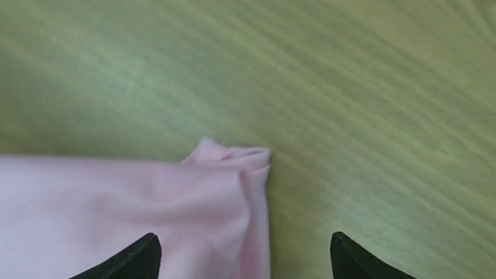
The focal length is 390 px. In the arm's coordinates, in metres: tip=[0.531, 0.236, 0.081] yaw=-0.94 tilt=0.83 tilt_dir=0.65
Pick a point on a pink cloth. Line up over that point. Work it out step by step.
Pink cloth: at (57, 215)
Going straight down, the gripper lands at: (248, 228)
Error right in the picture ≈ -0.098 m
Error up in the picture ≈ 0.007 m
Picture right, in the arm's axes = (cos(yaw), sin(yaw)) = (cos(-0.94), sin(-0.94)) = (0.590, -0.808)
Picture up, in the arm's axes = (-sin(yaw), cos(yaw)) = (0.808, 0.590)
Move = error right * picture right + error up * picture up = -0.098 * (0.590, -0.808) + 0.007 * (0.808, 0.590) = (-0.052, 0.083) m
New position = tip + move = (0.531, 0.236) + (-0.052, 0.083) = (0.479, 0.319) m
Distance to move = sqrt((-0.052)^2 + 0.083^2) = 0.098 m
Lined up before moving (within 0.02 m)? 0.098 >= 0.02, so no
